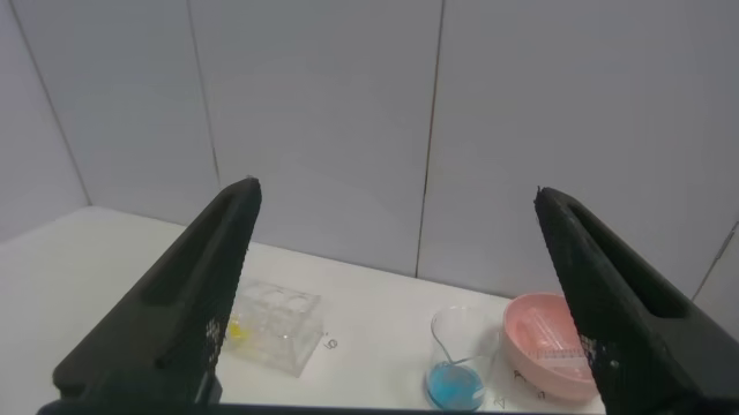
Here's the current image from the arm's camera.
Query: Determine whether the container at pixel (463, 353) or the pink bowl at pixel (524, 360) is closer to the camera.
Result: It looks like the pink bowl is nearer.
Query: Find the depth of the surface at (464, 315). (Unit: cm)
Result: Roughly 48.0 centimetres.
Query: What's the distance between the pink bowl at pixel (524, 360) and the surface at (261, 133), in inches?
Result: 20.7 inches
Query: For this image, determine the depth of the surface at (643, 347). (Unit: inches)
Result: Its depth is about 2.9 inches.
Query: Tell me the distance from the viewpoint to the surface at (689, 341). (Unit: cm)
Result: Looks like 7.0 centimetres.
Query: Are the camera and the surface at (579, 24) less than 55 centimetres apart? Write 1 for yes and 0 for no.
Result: 1
